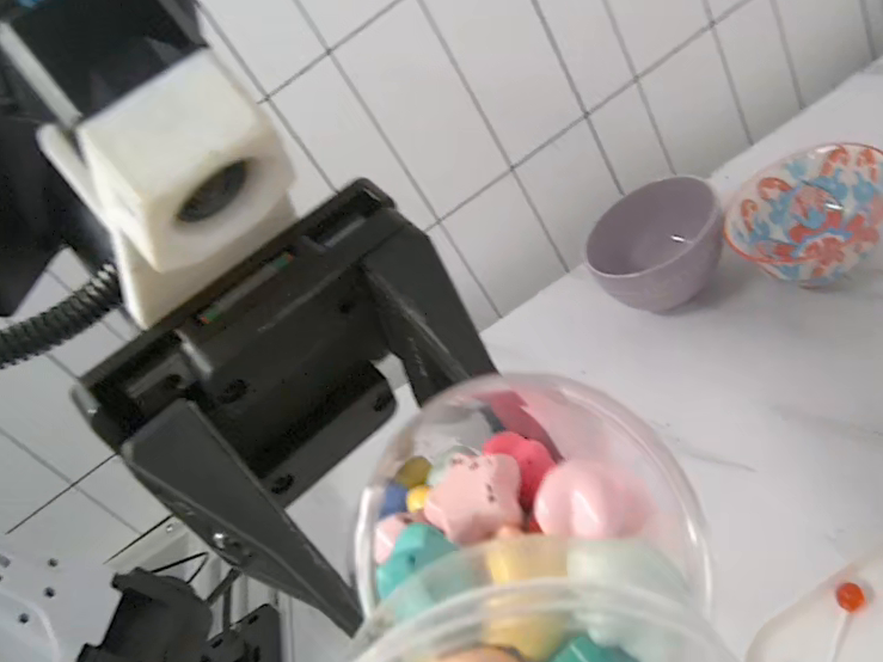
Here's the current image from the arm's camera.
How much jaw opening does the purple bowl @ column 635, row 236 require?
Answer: 11.3 cm.
